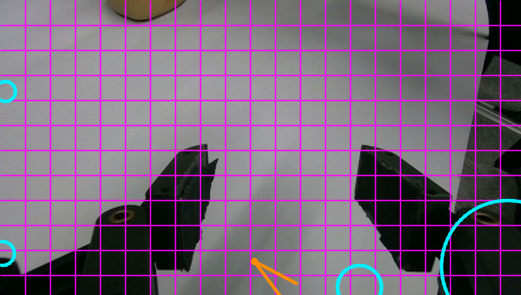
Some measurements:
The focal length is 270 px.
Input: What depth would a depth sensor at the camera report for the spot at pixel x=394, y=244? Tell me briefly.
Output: Estimated at 80 mm.
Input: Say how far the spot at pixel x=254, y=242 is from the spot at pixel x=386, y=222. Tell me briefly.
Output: Around 99 mm.
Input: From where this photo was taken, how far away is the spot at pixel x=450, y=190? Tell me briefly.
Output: Approximately 205 mm.
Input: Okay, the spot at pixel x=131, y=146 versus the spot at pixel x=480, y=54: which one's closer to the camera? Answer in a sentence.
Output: It's the spot at pixel x=131, y=146.
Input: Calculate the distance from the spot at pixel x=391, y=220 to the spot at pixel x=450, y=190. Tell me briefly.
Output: Roughly 163 mm in a straight line.
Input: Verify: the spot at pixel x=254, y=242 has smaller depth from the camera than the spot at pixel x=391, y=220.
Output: no
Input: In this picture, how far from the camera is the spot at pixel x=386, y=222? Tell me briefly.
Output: About 84 mm from the camera.
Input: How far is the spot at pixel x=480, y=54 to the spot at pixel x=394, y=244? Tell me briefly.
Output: Approximately 341 mm.
